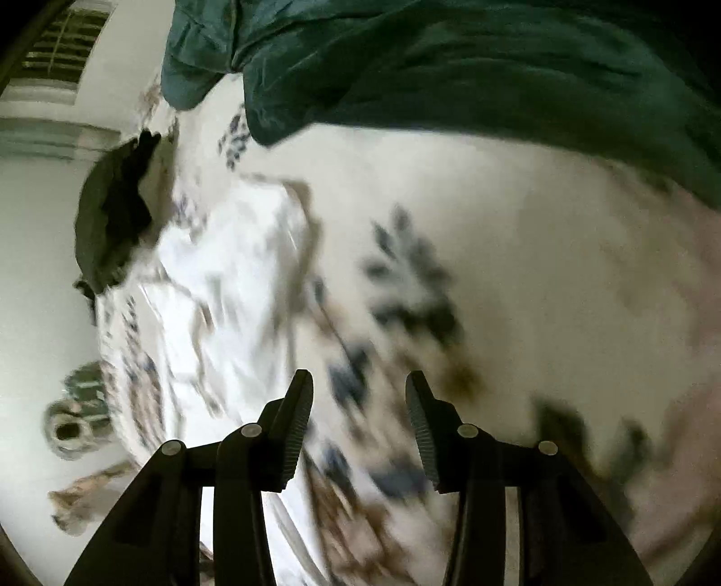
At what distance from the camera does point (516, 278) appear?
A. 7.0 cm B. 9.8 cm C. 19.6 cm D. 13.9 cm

D.

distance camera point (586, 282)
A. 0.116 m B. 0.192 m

A.

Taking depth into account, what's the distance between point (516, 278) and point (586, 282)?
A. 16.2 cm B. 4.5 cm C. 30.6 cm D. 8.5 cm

B.

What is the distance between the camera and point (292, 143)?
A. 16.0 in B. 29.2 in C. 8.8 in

C.

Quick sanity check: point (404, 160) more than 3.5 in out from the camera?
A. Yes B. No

A.

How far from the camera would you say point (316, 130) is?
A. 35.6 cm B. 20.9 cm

B.

